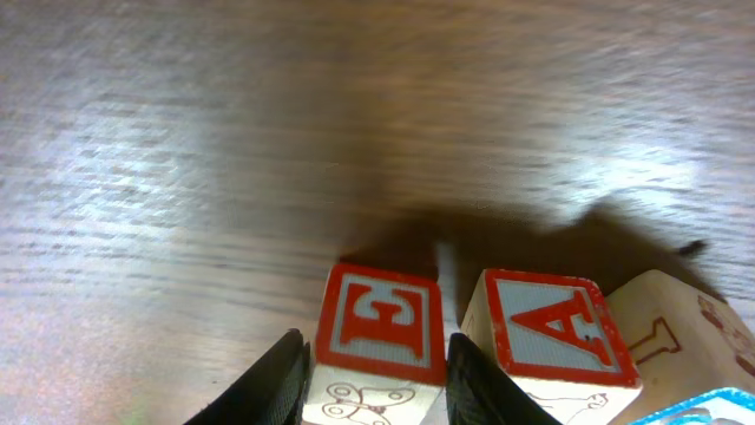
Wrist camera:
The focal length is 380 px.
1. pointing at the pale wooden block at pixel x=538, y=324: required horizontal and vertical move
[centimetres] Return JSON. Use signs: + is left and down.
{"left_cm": -3.7, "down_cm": -1.3}
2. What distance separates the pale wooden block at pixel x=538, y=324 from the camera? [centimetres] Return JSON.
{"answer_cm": 8.5}
